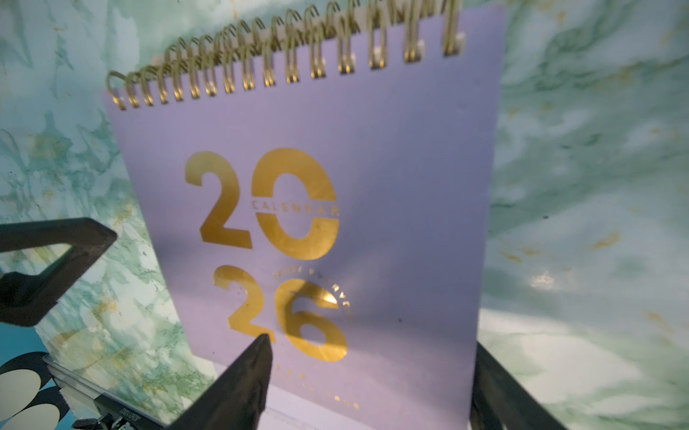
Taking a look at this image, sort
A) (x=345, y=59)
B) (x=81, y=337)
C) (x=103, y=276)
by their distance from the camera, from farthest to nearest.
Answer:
1. (x=81, y=337)
2. (x=103, y=276)
3. (x=345, y=59)

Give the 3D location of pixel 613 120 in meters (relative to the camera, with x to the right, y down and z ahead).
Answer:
(0.082, -0.027, 0.077)

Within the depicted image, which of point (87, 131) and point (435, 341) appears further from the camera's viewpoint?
point (87, 131)

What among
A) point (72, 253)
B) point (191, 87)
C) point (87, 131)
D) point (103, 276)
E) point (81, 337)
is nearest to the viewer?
point (191, 87)

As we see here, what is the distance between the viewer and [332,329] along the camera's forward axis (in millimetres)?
92

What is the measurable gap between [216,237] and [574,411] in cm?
17.3

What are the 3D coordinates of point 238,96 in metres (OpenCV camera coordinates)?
(-0.038, -0.034, 0.076)

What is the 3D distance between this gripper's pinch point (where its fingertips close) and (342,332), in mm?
11

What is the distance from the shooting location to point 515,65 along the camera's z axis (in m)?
0.082

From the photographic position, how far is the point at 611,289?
0.089 meters

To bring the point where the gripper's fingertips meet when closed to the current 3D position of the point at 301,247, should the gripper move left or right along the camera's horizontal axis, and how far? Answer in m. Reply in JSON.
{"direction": "left", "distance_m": 0.021}

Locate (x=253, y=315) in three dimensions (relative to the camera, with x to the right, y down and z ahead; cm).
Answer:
(-4.7, 4.4, 10.9)

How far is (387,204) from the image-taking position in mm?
69

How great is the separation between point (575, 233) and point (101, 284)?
1.287 ft

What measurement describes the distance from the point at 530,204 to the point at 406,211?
5.7 cm

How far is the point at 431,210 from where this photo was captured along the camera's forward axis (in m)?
0.065

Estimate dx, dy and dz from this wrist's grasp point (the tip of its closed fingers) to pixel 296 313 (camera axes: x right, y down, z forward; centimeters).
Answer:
(-2.6, -1.2, 0.2)

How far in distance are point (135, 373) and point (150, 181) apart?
323 mm

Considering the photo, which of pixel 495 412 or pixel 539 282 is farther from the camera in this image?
pixel 539 282

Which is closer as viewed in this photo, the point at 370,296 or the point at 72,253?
the point at 370,296

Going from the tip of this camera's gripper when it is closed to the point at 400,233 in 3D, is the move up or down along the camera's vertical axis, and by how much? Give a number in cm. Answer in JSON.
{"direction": "up", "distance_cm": 4.4}

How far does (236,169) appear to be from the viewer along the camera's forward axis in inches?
3.38

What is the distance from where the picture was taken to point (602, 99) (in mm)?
76

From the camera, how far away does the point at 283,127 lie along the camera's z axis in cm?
7.3

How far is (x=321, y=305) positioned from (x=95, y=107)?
0.214 meters

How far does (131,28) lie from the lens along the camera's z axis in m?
0.137

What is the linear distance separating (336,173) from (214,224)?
2.45 inches
